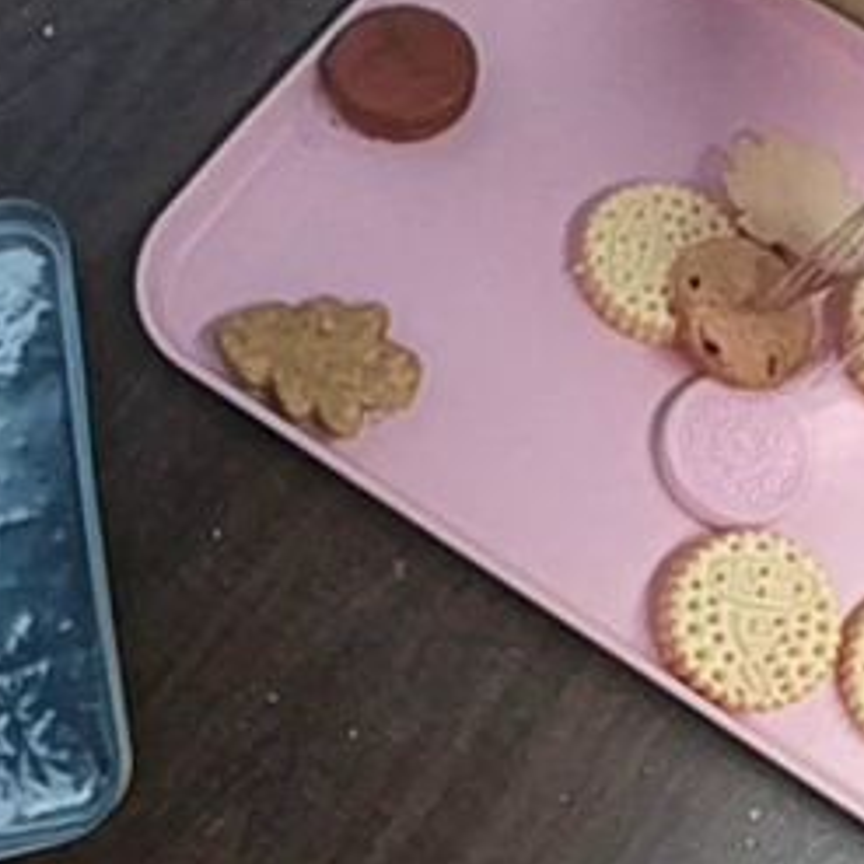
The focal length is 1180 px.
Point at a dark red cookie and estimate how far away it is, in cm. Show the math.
Position in the image: (404, 61)
Endpoints: (320, 75), (477, 75)
Span in pixels = 477 − 320 = 157 px
True span ≈ 4.7 cm
Distance = focal length × true span ÷ span in pixels = 1180 × 4.7 ÷ 157 = 35.3 cm
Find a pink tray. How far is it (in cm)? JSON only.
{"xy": [638, 43], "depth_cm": 35.3}
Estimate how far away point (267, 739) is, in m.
0.299
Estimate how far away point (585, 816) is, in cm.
29.5
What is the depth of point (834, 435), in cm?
31.9
